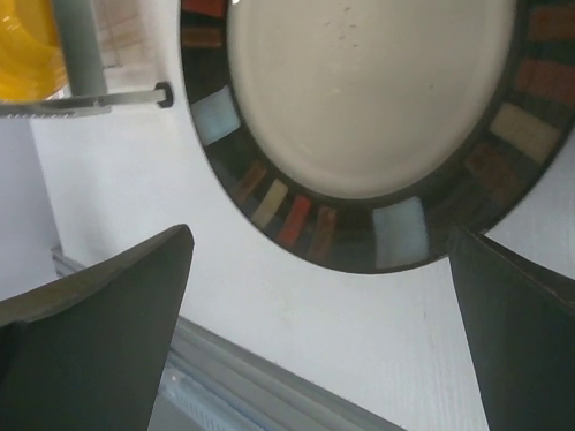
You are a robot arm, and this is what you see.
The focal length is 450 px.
The camera's distance to the yellow bowl near <5, 51> comes out to 32.8 centimeters.
In the photo, the yellow bowl near <5, 51> is found to the left of the gripper.
The gap between the jaw tips and the plate near <392, 61> is about 9.2 centimeters.
